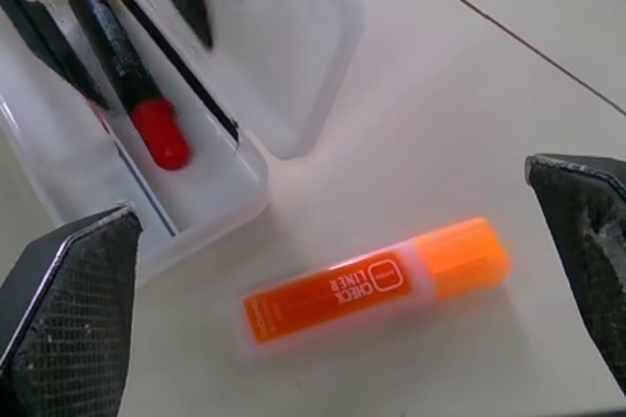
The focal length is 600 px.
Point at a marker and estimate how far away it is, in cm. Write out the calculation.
Position in the image: (125, 76)
Opposite edges: (112, 86), (145, 67)
Apparent span = √((145 - 112)² + (86 - 67)²) = 38 px
Real span ≈ 1.7 cm
Distance from the camera = focal length · real span / apparent span = 600 · 1.7 / 38 = 26.8 cm
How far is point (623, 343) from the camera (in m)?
0.07
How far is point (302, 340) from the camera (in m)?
0.23
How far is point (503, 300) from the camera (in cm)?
24.8
